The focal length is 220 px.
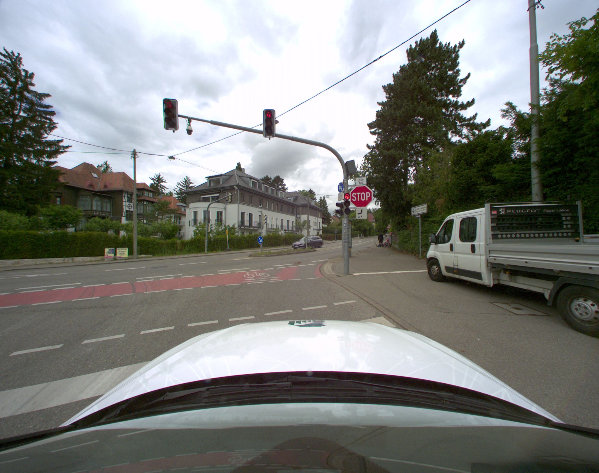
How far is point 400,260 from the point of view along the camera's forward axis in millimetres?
12723

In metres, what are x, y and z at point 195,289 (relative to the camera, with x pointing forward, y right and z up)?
(6.63, -3.20, -1.58)

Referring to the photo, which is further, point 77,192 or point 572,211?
point 77,192

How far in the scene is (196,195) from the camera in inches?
1561

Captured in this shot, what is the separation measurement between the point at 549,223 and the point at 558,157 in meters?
2.68

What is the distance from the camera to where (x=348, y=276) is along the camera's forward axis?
8.44m

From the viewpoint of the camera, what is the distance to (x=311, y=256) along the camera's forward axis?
16.6m

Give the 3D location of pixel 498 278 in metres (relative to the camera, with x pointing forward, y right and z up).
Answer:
(5.23, 4.53, -1.00)

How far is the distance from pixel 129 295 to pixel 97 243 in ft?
65.5

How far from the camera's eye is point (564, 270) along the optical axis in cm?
356

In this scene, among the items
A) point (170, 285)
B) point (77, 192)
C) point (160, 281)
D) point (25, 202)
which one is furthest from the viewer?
point (77, 192)

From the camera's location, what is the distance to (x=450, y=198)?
10832 mm

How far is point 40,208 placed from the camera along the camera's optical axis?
24.5 m

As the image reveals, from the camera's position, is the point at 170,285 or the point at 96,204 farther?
the point at 96,204

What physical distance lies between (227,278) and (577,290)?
8648 mm

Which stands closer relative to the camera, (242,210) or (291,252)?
(291,252)

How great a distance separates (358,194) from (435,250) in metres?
3.42

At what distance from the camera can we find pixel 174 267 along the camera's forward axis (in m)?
11.9

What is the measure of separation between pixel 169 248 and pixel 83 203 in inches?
1181

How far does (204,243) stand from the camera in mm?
25865

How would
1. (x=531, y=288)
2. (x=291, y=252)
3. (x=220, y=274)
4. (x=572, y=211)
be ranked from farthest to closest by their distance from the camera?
(x=291, y=252) → (x=220, y=274) → (x=572, y=211) → (x=531, y=288)

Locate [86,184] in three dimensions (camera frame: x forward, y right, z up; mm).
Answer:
(41284, -40019, 9255)

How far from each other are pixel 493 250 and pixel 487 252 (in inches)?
6.1
